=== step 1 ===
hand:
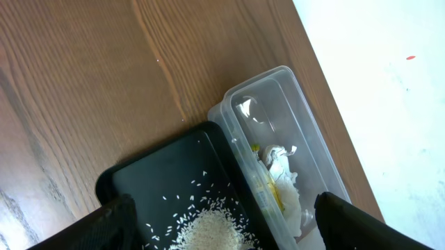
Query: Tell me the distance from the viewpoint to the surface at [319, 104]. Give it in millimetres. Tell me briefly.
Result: Roughly 507 millimeters.
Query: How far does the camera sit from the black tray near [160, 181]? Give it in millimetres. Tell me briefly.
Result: Somewhere near 339 millimeters.
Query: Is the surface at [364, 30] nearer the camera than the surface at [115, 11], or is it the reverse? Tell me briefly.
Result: The surface at [115, 11].
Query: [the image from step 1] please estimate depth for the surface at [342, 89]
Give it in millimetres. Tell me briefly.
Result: Looks like 504 millimeters.
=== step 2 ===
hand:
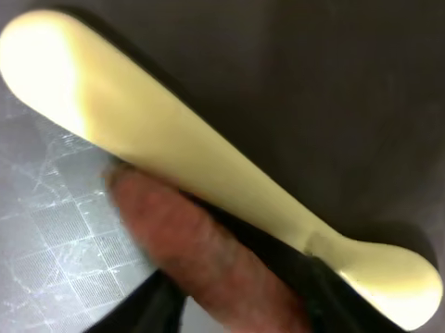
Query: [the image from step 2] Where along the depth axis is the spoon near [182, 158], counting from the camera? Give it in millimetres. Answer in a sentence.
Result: That's 80 millimeters.
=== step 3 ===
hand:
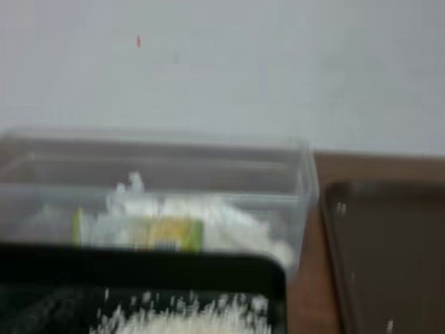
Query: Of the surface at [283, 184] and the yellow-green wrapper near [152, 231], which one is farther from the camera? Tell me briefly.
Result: Looks like the surface at [283, 184].
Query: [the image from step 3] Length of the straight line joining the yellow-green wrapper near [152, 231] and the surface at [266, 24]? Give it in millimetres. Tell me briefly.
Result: Estimated: 347 millimeters.
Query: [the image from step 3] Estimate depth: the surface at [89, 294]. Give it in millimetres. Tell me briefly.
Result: Depth: 355 millimeters.
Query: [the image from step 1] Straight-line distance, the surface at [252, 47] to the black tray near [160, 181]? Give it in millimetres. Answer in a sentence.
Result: They're about 301 millimeters apart.
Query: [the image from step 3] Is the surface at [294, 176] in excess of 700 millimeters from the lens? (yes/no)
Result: No
